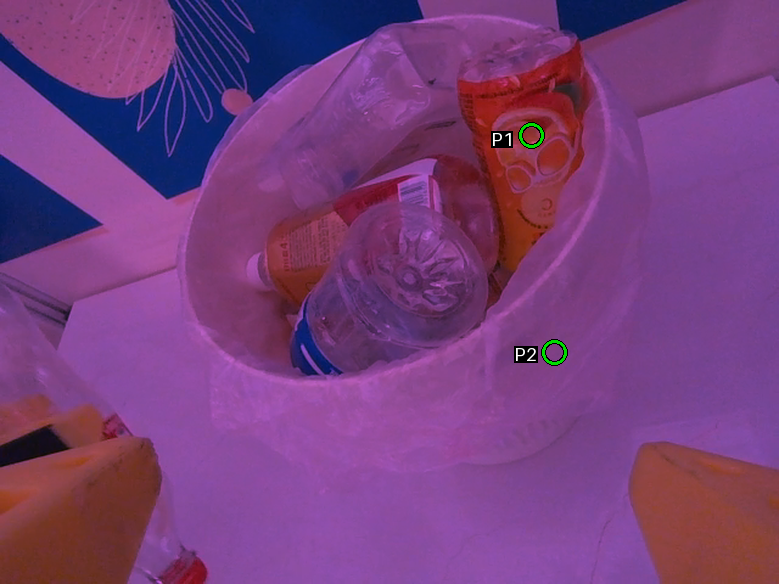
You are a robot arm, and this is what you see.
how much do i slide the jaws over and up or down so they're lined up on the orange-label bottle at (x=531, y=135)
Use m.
Shift 0.069 m right and 0.035 m up.

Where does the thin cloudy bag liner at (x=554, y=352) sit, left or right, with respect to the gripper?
Should be right.

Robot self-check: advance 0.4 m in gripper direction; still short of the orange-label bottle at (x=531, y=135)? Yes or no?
No.

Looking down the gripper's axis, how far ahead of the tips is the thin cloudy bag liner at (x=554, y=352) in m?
0.110 m in the pointing direction.

